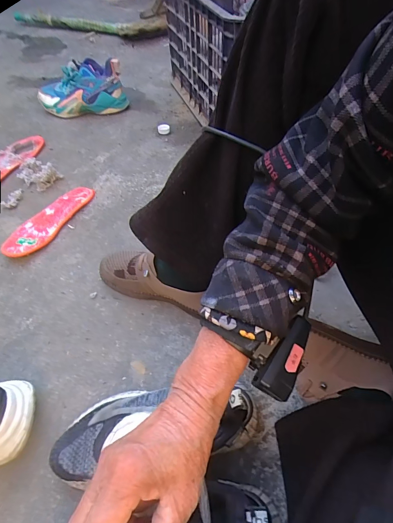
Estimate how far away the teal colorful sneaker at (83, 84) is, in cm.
85.8
